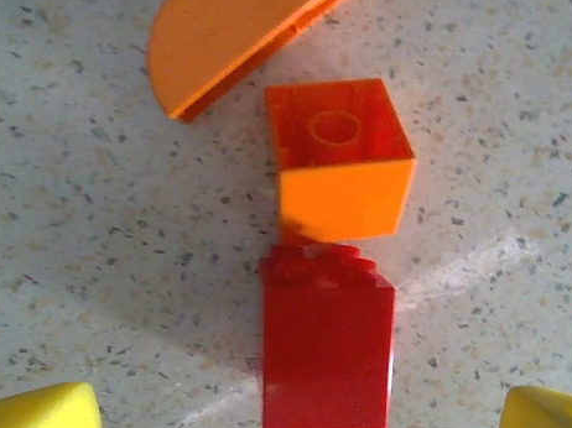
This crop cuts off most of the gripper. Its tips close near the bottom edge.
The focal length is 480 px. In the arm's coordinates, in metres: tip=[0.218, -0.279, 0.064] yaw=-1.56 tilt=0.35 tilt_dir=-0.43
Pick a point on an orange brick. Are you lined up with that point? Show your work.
Orange brick: pixel (341, 173)
Spot straight below the gripper: (285, 361)
Offset right in the picture ~ 0.013 m
Offset up in the picture ~ 0.044 m
Picture right, in the arm's axes = (cos(yaw), sin(yaw)) = (cos(-1.56), sin(-1.56)) = (0.011, -1.000)
Picture up, in the arm's axes = (-sin(yaw), cos(yaw)) = (1.000, 0.011)
Move = offset right * picture right + offset up * picture up = 0.013 * (0.011, -1.000) + 0.044 * (1.000, 0.011) = (0.044, -0.013) m
Goal = tip + move = (0.218, -0.279) + (0.044, -0.013) = (0.262, -0.292) m
Length of the move = sqrt(0.044**2 + (-0.013)**2) = 0.046 m
Lined up (within 0.02 m)? 0.046 >= 0.02, so no
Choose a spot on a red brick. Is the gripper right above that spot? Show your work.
Red brick: pixel (328, 351)
Spot straight below the gripper: (285, 361)
Offset right in the picture ~ 0.011 m
Offset up in the picture ~ 0.002 m
Picture right, in the arm's axes = (cos(yaw), sin(yaw)) = (cos(-1.56), sin(-1.56)) = (0.011, -1.000)
Picture up, in the arm's axes = (-sin(yaw), cos(yaw)) = (1.000, 0.011)
Move = offset right * picture right + offset up * picture up = 0.011 * (0.011, -1.000) + 0.002 * (1.000, 0.011) = (0.002, -0.011) m
Goal = tip + move = (0.218, -0.279) + (0.002, -0.011) = (0.220, -0.290) m
Length of the move = sqrt(0.002**2 + (-0.011)**2) = 0.011 m
Lined up (within 0.02 m)? 0.011 < 0.02, so yes
